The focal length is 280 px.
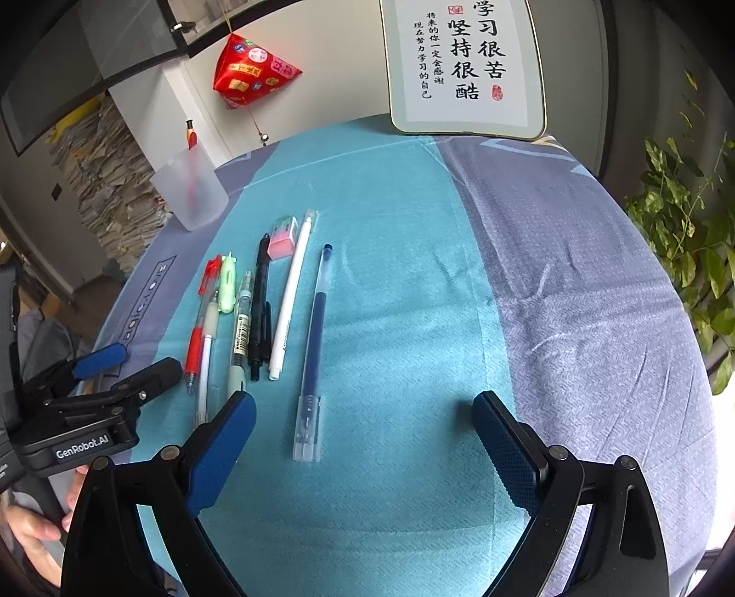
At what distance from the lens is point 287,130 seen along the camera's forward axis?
1.979ft

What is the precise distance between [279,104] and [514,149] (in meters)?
0.592

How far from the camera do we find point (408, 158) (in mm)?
260

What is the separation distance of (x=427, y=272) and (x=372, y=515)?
0.439ft

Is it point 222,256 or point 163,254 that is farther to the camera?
point 163,254

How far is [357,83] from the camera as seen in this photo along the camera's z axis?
492 millimetres

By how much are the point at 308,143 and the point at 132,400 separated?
409 millimetres

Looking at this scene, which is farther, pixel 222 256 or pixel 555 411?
pixel 222 256

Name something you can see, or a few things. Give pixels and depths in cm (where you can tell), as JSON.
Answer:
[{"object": "blue capped pen", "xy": [315, 340], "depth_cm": 15.4}, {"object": "grey cloth band", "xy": [597, 299]}, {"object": "plant", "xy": [689, 239]}]

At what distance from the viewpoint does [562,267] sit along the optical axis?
0.141 metres

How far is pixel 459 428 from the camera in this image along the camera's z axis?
0.364 ft

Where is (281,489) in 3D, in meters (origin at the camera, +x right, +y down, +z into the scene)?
(-0.040, 0.084, 0.112)

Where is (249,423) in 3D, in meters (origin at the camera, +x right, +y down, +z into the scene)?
(-0.048, 0.046, 0.106)

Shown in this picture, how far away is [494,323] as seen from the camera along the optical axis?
0.133 meters

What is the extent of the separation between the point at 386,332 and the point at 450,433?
0.062m

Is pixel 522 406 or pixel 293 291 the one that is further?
pixel 293 291

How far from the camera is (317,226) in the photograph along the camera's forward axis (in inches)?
8.92

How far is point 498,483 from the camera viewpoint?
0.301 feet
